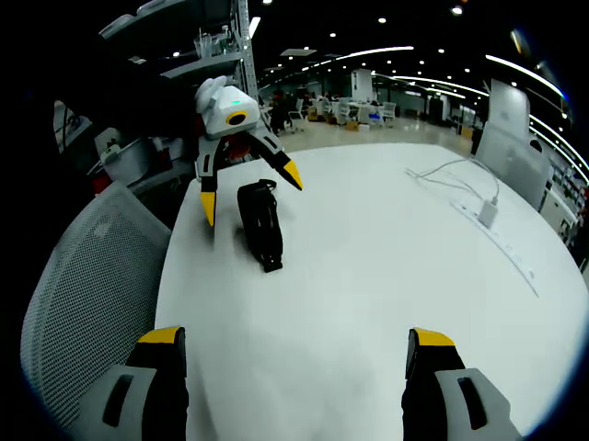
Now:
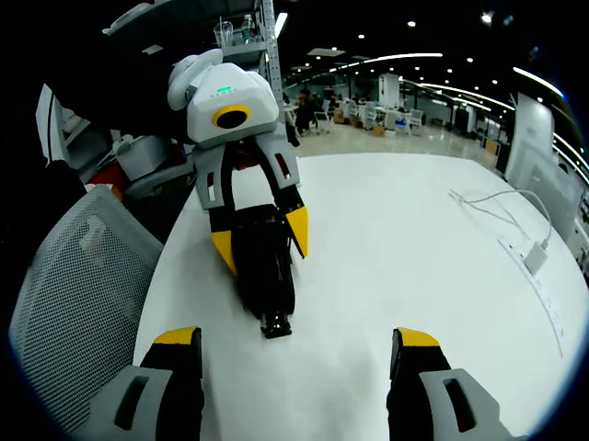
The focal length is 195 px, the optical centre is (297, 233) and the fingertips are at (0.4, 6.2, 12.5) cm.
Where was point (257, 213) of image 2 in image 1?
[250, 186]
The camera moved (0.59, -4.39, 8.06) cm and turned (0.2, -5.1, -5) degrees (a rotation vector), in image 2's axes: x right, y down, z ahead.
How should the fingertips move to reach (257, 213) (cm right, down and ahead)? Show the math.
Same point in image 1: (250, 186)
Lens distortion: too large to triangulate
Depth ≈ 16.3 cm
Right of the camera = (x - centre x) × depth / focal length = (257 - 297) × 16.3 / 195 = -3.3 cm
Down from the camera = (y - centre y) × depth / focal length = (213 - 233) × 16.3 / 195 = -1.7 cm
Offset = (right, down, depth) - fingertips = (-3.3, -1.7, 16.3) - (0.4, 6.2, 12.5) = (-3.7, -7.9, 3.8) cm
Between the fingers? no
